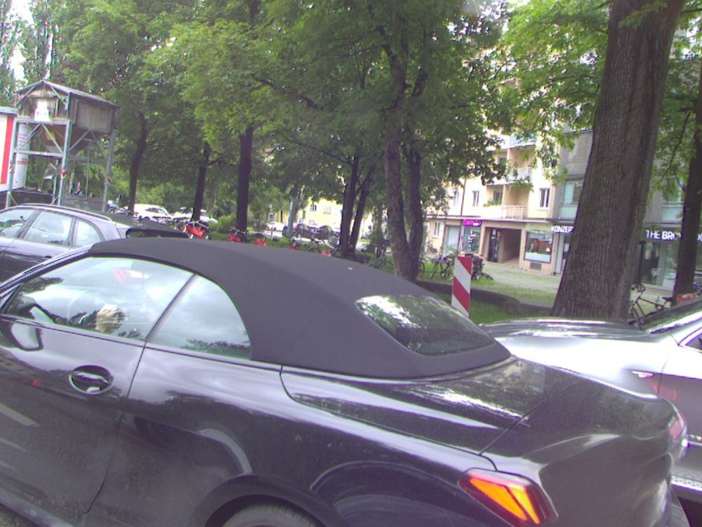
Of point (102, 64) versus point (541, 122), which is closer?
point (102, 64)

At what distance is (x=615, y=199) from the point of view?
31.7 ft

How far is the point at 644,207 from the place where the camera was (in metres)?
9.76

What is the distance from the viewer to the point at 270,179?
36077 millimetres

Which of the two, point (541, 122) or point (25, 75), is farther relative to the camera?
point (25, 75)

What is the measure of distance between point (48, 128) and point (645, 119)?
633 inches

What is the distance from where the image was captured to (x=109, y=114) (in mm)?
19112

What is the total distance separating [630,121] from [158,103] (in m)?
12.8

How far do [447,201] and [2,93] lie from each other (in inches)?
2084

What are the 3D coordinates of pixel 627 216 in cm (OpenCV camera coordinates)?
(400, -66, 958)

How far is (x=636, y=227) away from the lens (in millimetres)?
9675

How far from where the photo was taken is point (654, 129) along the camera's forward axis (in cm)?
968

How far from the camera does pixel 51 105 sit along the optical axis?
1823 cm

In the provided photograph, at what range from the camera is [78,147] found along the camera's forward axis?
62.7 ft

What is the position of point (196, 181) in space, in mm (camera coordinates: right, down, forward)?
(-8365, -4280, 34530)

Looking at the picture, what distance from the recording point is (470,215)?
55254mm

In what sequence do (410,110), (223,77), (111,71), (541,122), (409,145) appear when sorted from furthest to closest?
(541,122) > (111,71) > (410,110) > (409,145) > (223,77)

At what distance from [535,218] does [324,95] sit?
3657 centimetres

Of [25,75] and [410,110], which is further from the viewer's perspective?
[25,75]

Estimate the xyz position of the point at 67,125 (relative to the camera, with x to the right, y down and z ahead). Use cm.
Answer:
(-809, -380, 1791)

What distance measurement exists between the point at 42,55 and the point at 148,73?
59123 mm

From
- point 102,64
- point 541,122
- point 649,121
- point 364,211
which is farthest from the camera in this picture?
point 364,211

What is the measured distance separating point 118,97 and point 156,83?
16.0ft
